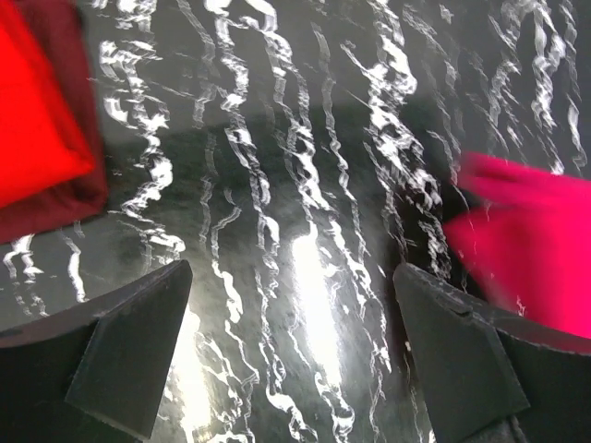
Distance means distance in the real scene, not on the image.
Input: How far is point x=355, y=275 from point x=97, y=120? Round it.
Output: Roughly 31 centimetres
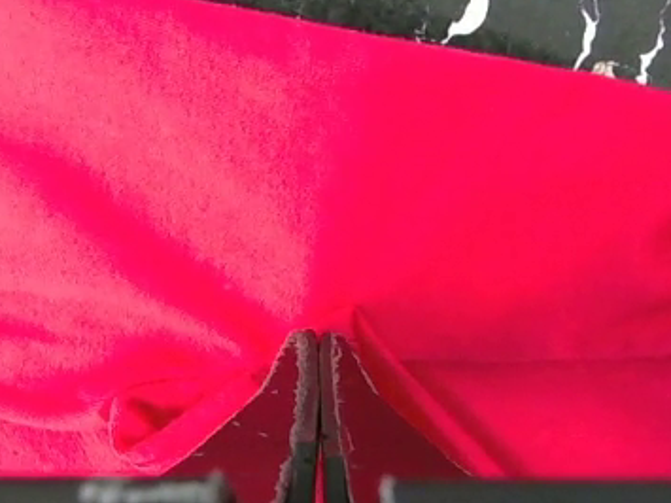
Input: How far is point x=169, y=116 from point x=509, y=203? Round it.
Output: Roughly 7 centimetres
